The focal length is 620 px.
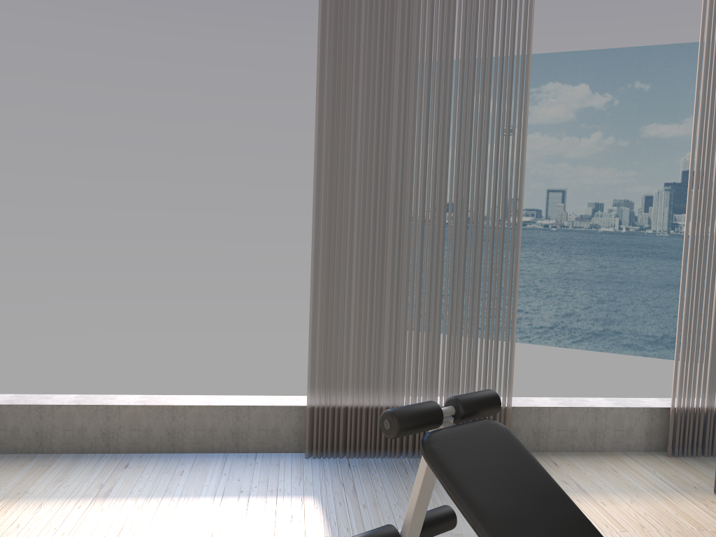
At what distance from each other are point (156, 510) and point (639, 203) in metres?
30.8

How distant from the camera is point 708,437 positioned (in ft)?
11.5

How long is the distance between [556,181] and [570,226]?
2382 millimetres

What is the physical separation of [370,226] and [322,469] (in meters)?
1.26

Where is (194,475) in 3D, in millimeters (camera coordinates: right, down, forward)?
(-796, 1008, 3024)

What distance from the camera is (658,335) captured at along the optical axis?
29.6 metres

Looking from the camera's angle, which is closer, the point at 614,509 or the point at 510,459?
the point at 510,459

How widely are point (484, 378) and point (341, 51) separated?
6.11 ft

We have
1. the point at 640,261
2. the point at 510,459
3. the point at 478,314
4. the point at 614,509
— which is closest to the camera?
the point at 510,459

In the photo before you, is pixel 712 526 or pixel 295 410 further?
pixel 295 410

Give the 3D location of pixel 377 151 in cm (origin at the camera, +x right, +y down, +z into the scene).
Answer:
(10, -60, 320)

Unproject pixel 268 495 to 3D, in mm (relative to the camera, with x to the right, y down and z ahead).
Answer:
(-411, 1037, 2833)

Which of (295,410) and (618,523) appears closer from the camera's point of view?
(618,523)

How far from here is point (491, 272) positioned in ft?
10.9

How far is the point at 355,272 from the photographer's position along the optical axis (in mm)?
3221

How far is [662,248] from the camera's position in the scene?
29.3 m

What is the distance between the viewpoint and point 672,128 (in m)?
28.8

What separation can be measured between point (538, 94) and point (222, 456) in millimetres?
31142

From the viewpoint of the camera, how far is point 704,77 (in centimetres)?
333

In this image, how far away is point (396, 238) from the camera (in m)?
3.23

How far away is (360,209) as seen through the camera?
3.19 metres

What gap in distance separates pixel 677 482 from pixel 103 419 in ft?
9.70

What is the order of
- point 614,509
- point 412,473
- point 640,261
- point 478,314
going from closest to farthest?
point 614,509 → point 412,473 → point 478,314 → point 640,261
